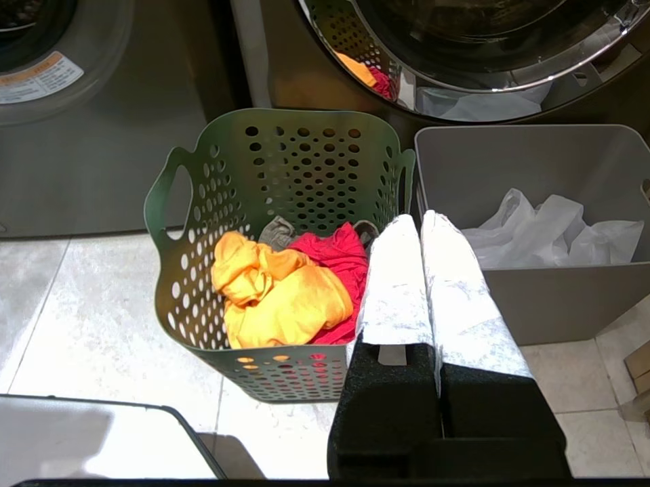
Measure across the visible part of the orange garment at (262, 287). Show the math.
Actual size ≈ 17.4 cm
Opposite edges: (218, 291), (341, 282)
Apparent size = √((341 - 218)² + (291 - 282)²) = 123 px
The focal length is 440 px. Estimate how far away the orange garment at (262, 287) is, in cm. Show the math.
Distance from the camera = focal length × actual size / apparent size = 440 × 17.4 / 123 = 62.2 cm
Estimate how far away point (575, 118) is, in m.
0.696
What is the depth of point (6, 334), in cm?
73.5
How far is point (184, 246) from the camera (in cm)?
53.7
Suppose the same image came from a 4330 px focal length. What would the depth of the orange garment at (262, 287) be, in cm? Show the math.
Distance from the camera = focal length × actual size / apparent size = 4330 × 17.4 / 123 = 612.5 cm
